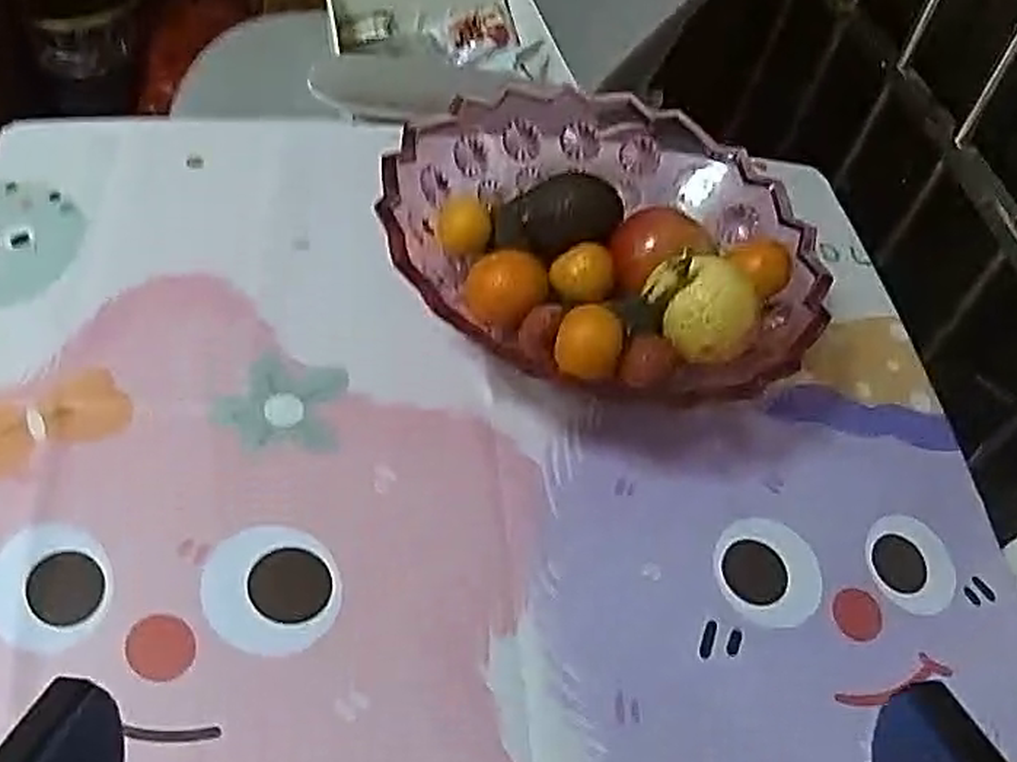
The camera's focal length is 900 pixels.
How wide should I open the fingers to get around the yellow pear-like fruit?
about 1.9 in
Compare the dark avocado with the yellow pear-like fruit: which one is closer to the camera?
the yellow pear-like fruit
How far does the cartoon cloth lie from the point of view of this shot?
about 17.6 in
